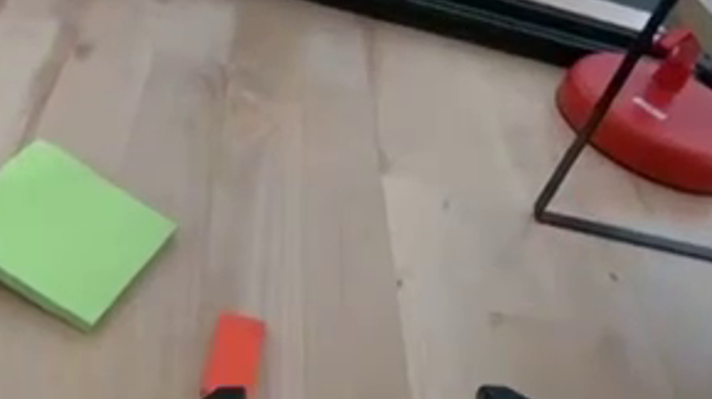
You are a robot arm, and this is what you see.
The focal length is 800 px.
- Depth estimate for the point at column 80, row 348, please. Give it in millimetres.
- 298 millimetres.
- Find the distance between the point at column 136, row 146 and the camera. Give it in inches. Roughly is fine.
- 16 inches.
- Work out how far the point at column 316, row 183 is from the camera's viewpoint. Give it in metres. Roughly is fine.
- 0.43 metres.
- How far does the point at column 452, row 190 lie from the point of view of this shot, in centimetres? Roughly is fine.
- 47 centimetres.
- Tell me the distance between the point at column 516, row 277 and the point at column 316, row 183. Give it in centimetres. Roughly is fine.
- 12 centimetres.
